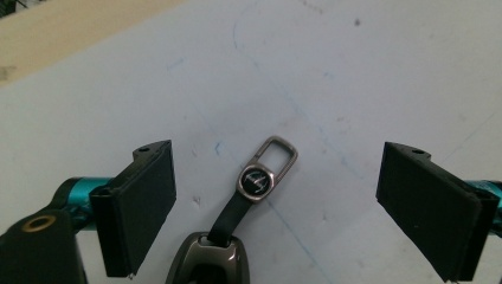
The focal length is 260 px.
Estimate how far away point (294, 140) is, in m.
0.164
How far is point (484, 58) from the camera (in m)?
0.198
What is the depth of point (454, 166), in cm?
16.4
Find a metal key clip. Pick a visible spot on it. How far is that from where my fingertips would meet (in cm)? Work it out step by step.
Where the fingertips would meet: at (273, 158), depth ≈ 11.4 cm
Metal key clip: at (258, 180), depth ≈ 14.5 cm
Forward = object depth - fingertip depth = 14.5 - 11.4 = 3.1 cm
Right of the fingertips ≈ -0.5 cm
Down from the fingertips ≈ 1.4 cm
Total distance = sqrt(forward^2 + right^2 + down^2) = sqrt(3.1^2 + (-0.5)^2 + 1.4^2) = 3.4 cm
